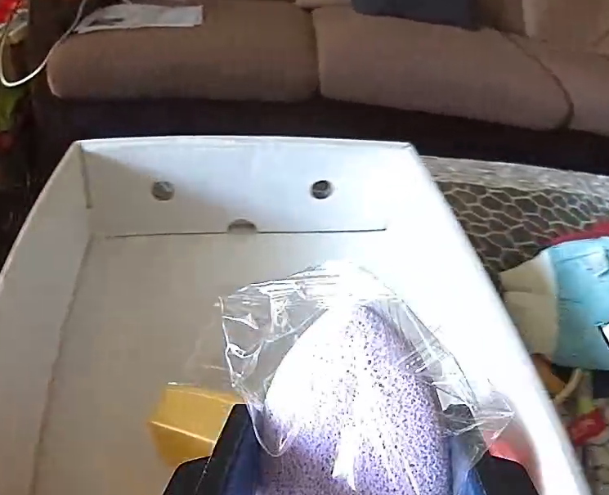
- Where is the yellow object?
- The yellow object is in the open white box.
- Can you estimate how far the brown sofa at pixel (435, 67) is from the purple sponge at pixel (352, 418)? Use mm. No need to be exact.
- ~1120 mm
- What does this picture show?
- A gripper holds a purple, speckled, sponge-like object in clear plastic over an open white box, with a brown sofa in the background.
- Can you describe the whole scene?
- An open white box with round holes in its far wall sits in front of a brown sofa, and there is a yellow object inside it. In the foreground, a gripper holds a purple speckled object wrapped in clear plastic. To the right of the box are a light blue and cream soft-looking item and some other clutter on a patterned surface.
